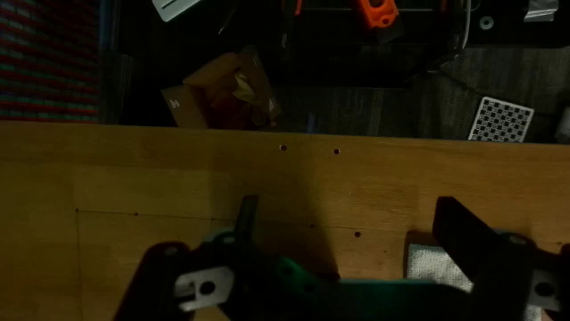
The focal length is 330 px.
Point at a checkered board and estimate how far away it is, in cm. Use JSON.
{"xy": [501, 121], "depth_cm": 130.9}
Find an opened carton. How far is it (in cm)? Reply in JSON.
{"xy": [189, 107], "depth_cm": 118.8}
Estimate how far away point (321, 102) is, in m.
1.380
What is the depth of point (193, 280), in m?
0.110
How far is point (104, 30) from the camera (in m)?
1.443
